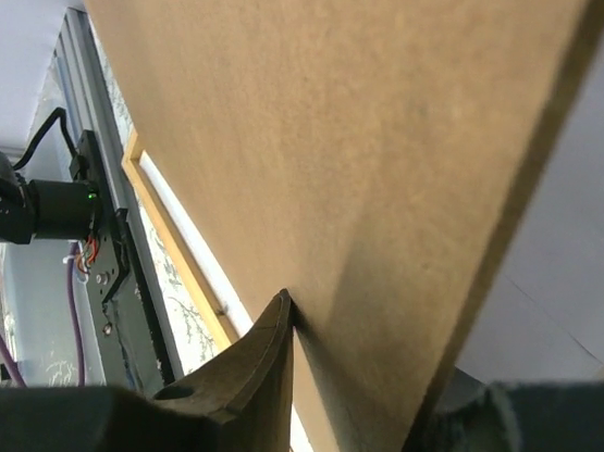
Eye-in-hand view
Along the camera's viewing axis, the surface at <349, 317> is 9.5 centimeters out.
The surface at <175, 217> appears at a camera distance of 39.6 centimeters.
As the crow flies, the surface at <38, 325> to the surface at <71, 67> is 37.7 centimeters.
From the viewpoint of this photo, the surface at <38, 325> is 72.2 centimeters away.
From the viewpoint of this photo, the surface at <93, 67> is 60.0 centimeters away.
